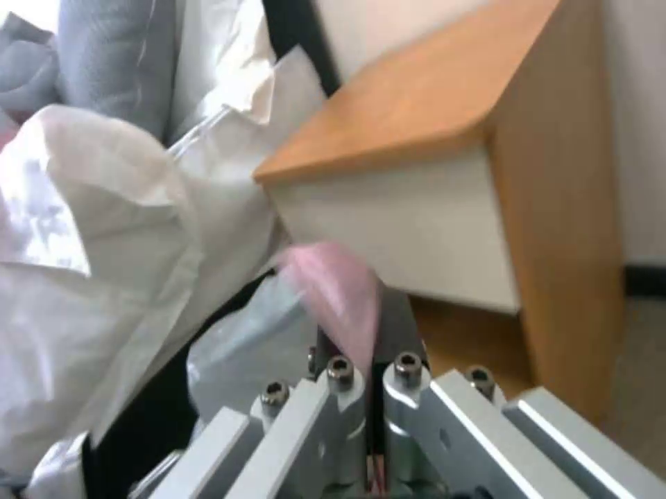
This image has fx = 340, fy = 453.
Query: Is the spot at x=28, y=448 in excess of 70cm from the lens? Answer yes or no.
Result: no
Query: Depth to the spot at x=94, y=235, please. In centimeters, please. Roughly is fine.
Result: 40cm
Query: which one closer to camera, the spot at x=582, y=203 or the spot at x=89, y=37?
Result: the spot at x=582, y=203
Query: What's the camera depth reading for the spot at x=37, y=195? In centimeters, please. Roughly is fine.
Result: 35cm
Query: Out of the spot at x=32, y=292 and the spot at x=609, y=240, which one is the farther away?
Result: the spot at x=609, y=240
